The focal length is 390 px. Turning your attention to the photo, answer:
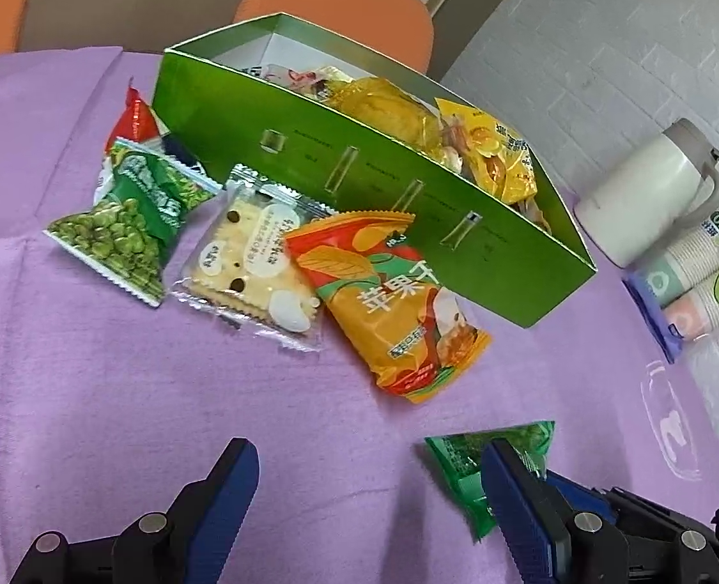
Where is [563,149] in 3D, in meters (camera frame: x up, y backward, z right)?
(0.300, -0.687, 0.405)

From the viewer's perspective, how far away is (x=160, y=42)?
0.526m

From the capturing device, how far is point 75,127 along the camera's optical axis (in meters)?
0.184

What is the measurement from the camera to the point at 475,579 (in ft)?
0.421

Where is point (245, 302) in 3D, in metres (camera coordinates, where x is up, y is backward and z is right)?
(-0.004, -0.155, -0.046)

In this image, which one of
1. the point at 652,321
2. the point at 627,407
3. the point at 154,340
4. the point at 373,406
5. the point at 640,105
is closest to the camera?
the point at 154,340

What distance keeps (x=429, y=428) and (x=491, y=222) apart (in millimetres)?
113

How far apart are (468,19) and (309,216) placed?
101.7cm

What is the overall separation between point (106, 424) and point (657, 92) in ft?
2.765

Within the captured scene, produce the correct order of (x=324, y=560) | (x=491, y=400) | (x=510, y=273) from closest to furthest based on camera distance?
(x=324, y=560) < (x=491, y=400) < (x=510, y=273)

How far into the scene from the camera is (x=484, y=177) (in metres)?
0.257

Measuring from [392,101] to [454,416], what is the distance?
16.7 centimetres

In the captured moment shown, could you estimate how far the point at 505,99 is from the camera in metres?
0.815

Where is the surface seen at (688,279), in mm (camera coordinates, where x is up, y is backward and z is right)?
(35, -416, 462)

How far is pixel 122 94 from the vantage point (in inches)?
8.84

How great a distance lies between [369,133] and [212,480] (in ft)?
0.518

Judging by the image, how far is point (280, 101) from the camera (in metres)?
0.169

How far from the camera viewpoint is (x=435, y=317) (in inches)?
7.15

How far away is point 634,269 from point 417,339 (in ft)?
1.733

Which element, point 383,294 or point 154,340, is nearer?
point 154,340

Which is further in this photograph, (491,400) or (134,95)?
(491,400)

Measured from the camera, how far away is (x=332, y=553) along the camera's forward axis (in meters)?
0.115

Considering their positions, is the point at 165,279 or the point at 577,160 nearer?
the point at 165,279
